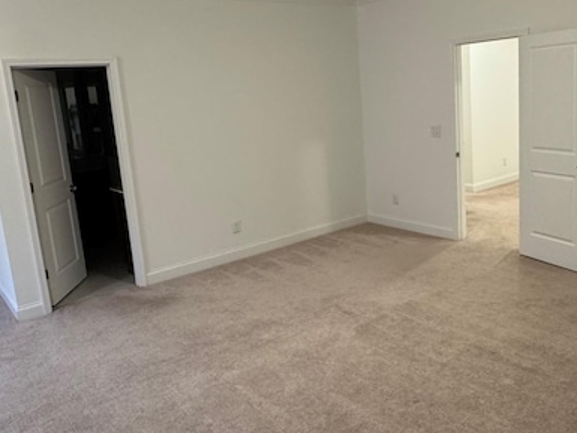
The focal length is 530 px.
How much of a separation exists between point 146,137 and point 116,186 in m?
0.68

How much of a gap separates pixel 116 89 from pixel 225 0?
1.33m

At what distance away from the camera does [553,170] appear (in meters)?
4.19

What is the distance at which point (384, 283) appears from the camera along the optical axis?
4.36m

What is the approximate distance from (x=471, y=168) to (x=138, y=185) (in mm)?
4746

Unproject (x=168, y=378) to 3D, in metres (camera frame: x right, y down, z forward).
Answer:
(-0.70, 0.95, 3.25)

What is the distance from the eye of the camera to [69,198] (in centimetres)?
500

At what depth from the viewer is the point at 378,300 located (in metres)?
4.04

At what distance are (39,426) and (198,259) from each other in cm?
232

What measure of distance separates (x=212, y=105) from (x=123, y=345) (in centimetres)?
230

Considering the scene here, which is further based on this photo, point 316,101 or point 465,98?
point 465,98

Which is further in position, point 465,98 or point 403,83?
point 465,98

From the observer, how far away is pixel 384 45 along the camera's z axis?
18.4 feet

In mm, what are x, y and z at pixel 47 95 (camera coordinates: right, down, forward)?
(-2083, -1064, 4706)

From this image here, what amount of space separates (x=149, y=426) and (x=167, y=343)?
905 mm

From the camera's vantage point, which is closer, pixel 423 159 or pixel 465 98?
pixel 423 159

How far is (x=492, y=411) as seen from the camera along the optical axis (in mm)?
2587

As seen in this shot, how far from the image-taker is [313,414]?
2.74 metres

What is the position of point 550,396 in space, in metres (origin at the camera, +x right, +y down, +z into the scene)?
(1.34, 0.92, 2.64)

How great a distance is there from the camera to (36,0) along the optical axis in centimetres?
404

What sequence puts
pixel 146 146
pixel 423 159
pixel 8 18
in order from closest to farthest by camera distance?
pixel 8 18, pixel 146 146, pixel 423 159

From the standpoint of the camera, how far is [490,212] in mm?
6338

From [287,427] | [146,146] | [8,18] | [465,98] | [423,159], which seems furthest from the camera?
[465,98]
